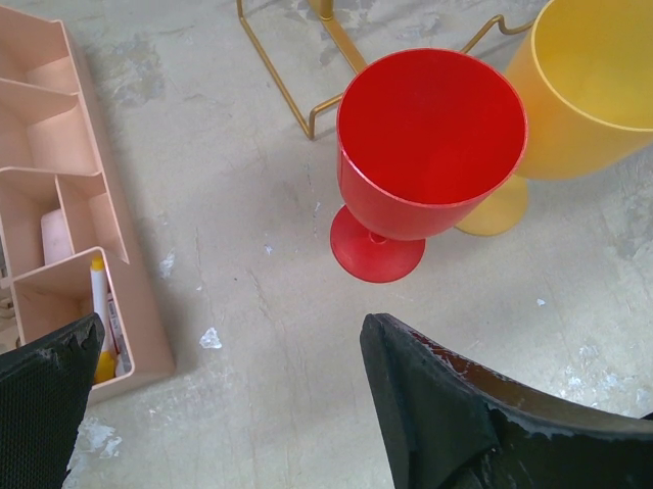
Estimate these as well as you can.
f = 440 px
how far sideways is the red cup at <433, 126> from the tool tip
[mm] Tell me briefly. Close to 103 millimetres right.
Give me the side offset to the yellow cup at <599, 69>, measured from the fingertips. [mm] Tell me briefly. 199 millimetres right, more or less.
From where this photo was taken, how far away is the red cup at <433, 126> in mm? Tell me briefly. I'd say 245 millimetres.
